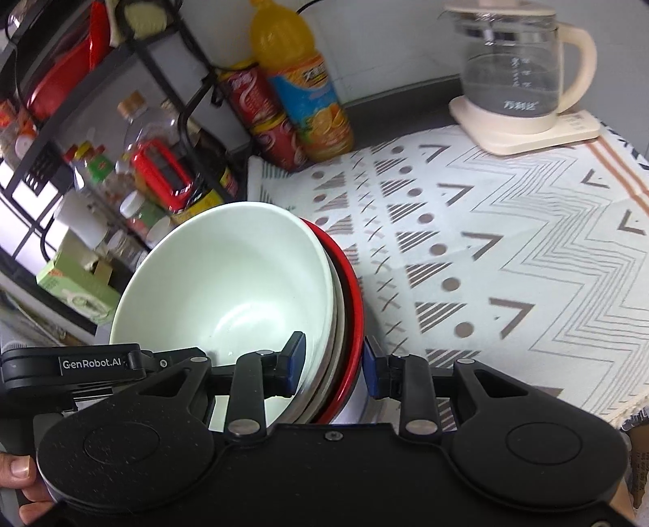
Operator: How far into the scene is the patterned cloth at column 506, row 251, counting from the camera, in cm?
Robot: 25.7 centimetres.
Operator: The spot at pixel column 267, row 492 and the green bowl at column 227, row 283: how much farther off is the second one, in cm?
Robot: 16.7 centimetres.
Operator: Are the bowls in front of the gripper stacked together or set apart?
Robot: stacked together
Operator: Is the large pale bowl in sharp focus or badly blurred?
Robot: in sharp focus
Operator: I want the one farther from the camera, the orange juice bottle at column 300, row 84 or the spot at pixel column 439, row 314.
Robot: The orange juice bottle at column 300, row 84.
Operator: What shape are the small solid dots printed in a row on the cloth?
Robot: circles
